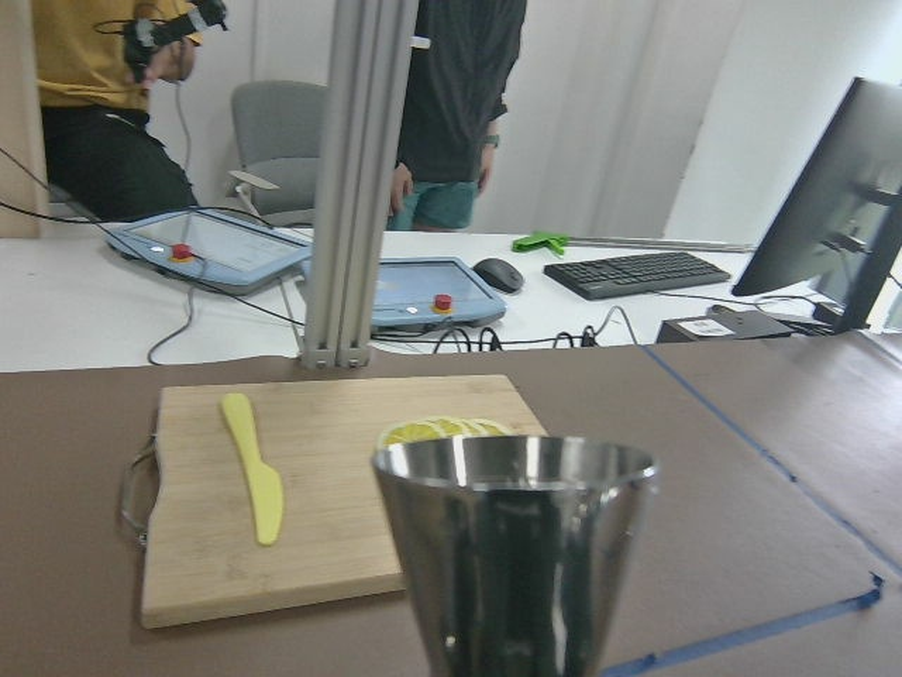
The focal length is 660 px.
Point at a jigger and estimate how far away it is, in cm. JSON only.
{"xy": [530, 600], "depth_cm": 20.5}
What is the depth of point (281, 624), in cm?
40.1
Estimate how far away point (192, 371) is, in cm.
61.5
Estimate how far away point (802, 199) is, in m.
0.893
